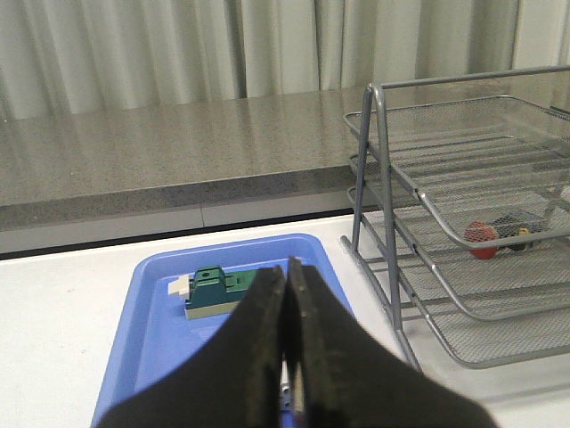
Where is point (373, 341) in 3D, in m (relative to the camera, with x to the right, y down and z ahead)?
(0.016, 0.026, 0.077)

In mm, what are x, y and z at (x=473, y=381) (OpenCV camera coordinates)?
(185, 184, 433)

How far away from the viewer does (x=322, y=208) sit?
2.510ft

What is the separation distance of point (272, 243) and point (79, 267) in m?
0.301

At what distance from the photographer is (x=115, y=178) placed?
743 millimetres

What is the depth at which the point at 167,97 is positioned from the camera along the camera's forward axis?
1.211 m

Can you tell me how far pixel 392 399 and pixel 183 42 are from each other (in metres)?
1.188

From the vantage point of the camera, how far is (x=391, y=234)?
45.8cm

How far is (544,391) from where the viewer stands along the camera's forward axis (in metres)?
0.410

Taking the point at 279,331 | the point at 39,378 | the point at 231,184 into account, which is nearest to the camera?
the point at 279,331

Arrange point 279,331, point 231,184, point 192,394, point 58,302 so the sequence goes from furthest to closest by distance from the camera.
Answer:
point 231,184, point 58,302, point 279,331, point 192,394

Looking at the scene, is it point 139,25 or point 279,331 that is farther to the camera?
point 139,25

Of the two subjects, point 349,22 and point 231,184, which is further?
point 349,22

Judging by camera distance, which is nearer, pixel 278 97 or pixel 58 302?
pixel 58 302

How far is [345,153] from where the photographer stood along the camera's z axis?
2.541ft

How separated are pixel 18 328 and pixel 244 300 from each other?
1.923ft

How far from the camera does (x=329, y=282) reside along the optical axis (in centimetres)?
54.4

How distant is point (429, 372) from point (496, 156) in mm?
292

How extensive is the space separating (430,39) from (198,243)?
95.7cm

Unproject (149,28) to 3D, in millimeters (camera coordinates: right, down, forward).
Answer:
(-352, -426, 1136)

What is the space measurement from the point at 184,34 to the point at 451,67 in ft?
2.502

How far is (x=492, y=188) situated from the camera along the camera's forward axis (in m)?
0.519

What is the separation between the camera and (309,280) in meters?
0.105
